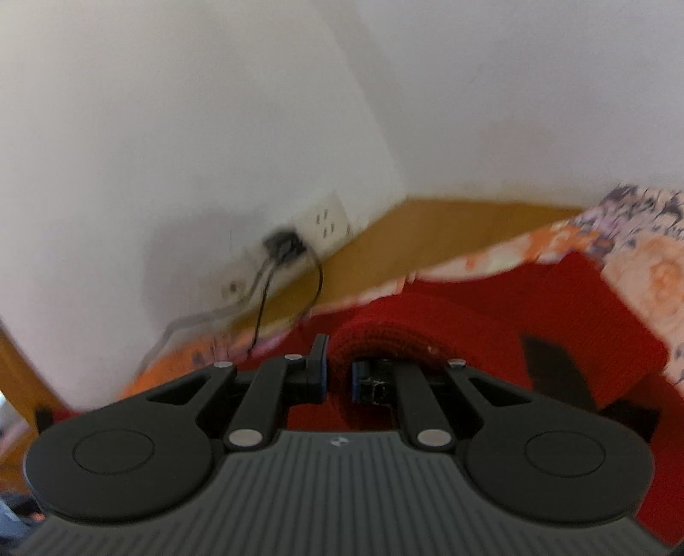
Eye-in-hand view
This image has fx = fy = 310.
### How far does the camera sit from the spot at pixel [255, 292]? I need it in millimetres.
Somewhere near 493 millimetres.

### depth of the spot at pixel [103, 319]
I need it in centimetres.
I'd estimate 37 centimetres.

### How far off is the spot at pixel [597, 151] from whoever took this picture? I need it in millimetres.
It's 268 millimetres away.

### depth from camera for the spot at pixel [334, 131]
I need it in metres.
Roughly 0.52 metres from the viewpoint.

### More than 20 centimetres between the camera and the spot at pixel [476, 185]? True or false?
True.

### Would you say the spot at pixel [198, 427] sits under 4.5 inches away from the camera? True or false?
True.

